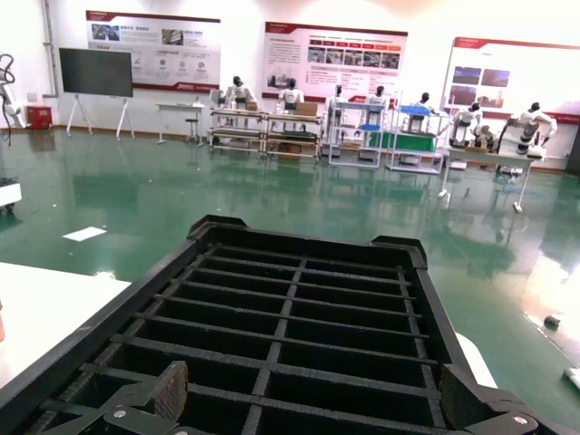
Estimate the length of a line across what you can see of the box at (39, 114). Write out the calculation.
Actual size ≈ 40.0 cm
Endpoints: (39, 106), (39, 129)
Size in pixels = 129 - 106 = 23 px
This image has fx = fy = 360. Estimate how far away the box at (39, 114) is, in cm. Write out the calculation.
Distance = focal length * actual size / size in pixels = 360 * 40.0 / 23 = 626.1 cm
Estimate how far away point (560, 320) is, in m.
2.054
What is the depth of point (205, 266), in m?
0.496
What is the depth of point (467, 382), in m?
0.122
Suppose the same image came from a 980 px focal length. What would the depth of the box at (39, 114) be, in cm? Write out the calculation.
Distance = focal length * actual size / size in pixels = 980 * 40.0 / 23 = 1704.3 cm
